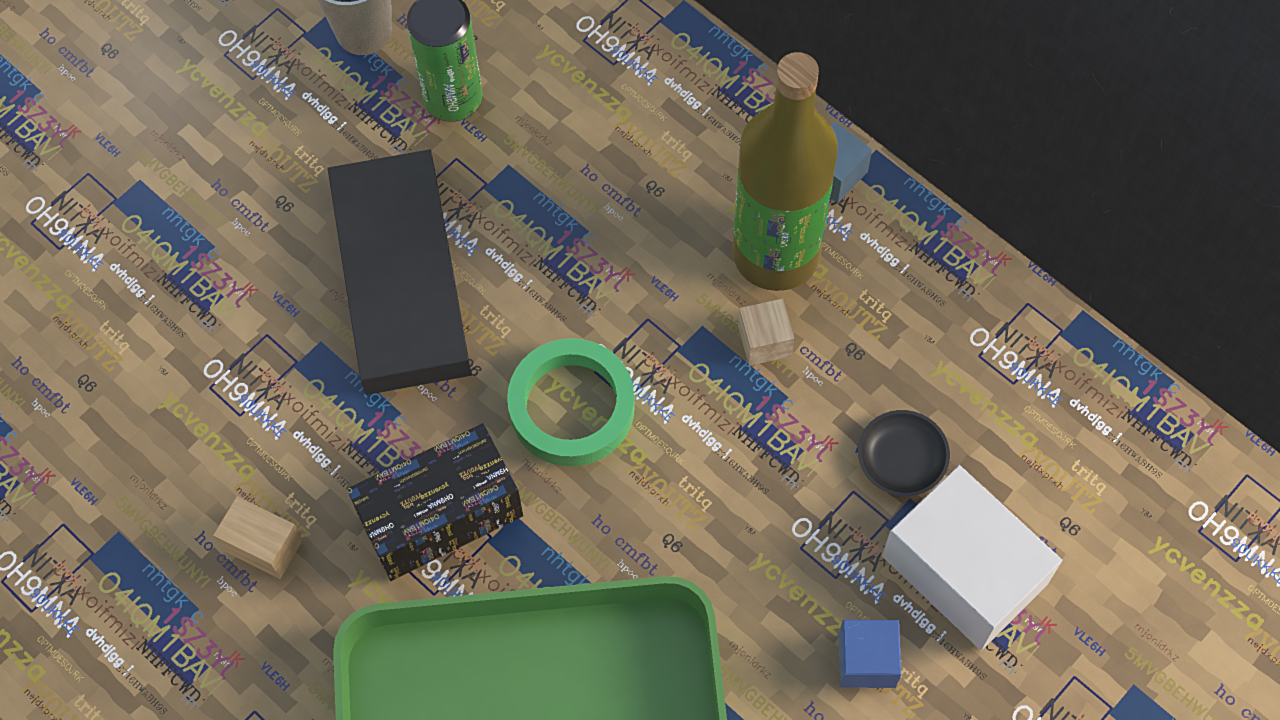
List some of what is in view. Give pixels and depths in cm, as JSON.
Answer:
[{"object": "cube", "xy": [766, 332], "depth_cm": 169.1}]

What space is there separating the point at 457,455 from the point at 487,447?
0.025 meters

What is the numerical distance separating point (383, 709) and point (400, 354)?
0.956ft

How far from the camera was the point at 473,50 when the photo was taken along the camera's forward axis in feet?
5.703

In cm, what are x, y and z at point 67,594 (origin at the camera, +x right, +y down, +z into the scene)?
(-46.2, 18.9, 164.9)

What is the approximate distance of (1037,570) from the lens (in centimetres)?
157.8

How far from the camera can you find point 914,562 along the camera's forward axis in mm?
1600

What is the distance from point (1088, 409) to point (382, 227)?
0.612 meters

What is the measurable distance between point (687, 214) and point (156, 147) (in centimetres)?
47.3

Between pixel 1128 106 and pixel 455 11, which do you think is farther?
pixel 1128 106

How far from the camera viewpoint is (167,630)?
1.637 metres

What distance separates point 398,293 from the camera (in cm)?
171.2

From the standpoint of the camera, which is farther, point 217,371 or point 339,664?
point 217,371

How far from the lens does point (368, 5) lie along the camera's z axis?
5.762 feet

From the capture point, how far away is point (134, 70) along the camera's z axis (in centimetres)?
183.7

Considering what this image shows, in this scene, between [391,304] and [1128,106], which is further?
[1128,106]

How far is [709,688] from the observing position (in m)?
1.611

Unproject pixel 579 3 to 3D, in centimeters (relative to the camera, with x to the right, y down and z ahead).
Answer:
(-5.5, -32.4, 186.0)
